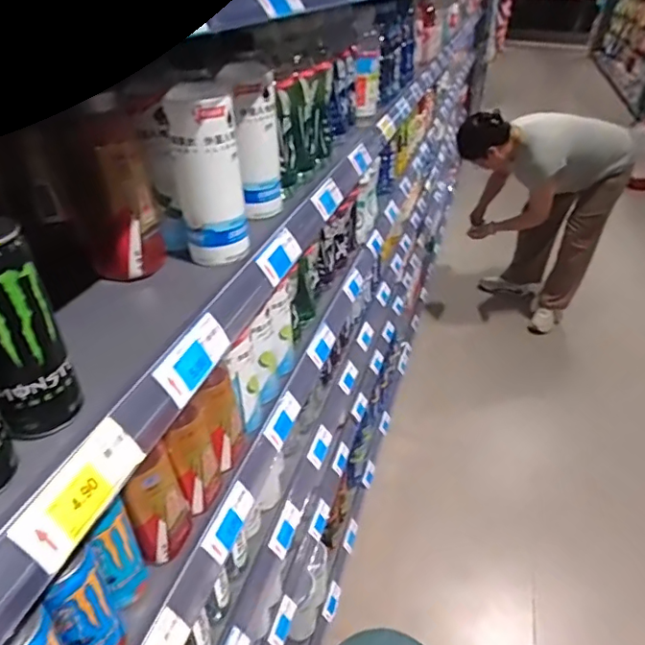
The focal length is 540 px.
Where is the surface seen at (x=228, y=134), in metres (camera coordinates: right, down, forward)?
(-0.094, -0.188, 0.541)

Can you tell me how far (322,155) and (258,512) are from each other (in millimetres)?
619

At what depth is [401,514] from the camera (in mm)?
1569

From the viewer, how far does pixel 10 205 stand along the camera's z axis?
60.7 centimetres

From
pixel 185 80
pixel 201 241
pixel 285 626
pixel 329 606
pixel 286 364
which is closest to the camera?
pixel 185 80

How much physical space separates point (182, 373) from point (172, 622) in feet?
0.92

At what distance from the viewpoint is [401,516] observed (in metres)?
1.56

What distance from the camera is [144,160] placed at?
0.55 meters

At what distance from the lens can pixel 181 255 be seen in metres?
0.62

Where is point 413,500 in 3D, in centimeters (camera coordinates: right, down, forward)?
(26.9, 52.8, 159.8)

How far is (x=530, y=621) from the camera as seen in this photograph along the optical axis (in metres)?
1.47

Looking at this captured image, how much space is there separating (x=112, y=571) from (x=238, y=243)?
353 mm

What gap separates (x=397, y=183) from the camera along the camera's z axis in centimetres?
167.4

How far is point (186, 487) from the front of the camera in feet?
2.01

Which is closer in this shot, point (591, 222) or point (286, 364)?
point (286, 364)

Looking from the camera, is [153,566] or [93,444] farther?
[153,566]

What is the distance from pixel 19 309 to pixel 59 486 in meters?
0.12

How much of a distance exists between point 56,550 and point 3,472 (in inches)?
2.37

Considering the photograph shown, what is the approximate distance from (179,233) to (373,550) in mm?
1243

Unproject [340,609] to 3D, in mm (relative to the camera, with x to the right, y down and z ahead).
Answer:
(49, 800, 1501)

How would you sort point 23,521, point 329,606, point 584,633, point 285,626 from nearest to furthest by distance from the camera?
1. point 23,521
2. point 285,626
3. point 329,606
4. point 584,633

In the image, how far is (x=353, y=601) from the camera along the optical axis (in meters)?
1.51
